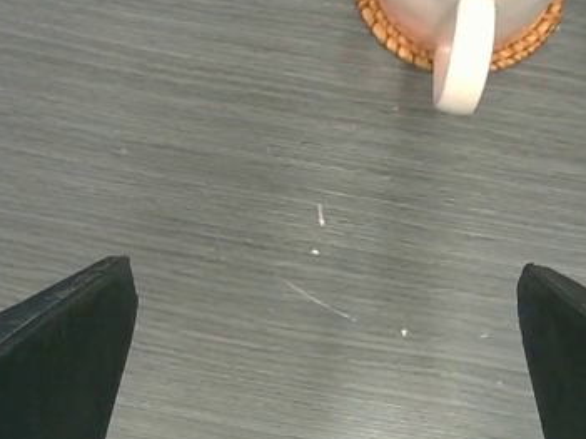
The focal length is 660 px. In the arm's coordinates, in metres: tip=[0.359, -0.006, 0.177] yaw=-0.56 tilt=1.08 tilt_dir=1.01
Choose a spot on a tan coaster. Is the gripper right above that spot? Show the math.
Tan coaster: pixel (373, 14)
Spot straight below the gripper: (325, 301)
Offset right in the image: about 0.020 m
Offset up in the image: about 0.139 m
Image right, in the arm's axes = (cos(yaw), sin(yaw)) = (cos(-0.56), sin(-0.56)) = (0.847, -0.531)
Image up, in the arm's axes = (-sin(yaw), cos(yaw)) = (0.531, 0.847)
Move = offset right * image right + offset up * image up = 0.020 * (0.847, -0.531) + 0.139 * (0.531, 0.847) = (0.091, 0.107) m
Target = tip + move = (0.359, -0.006) + (0.091, 0.107) = (0.450, 0.101) m
Length of the move = sqrt(0.091^2 + 0.107^2) = 0.140 m
Lined up (within 0.02 m)? 0.140 >= 0.02, so no
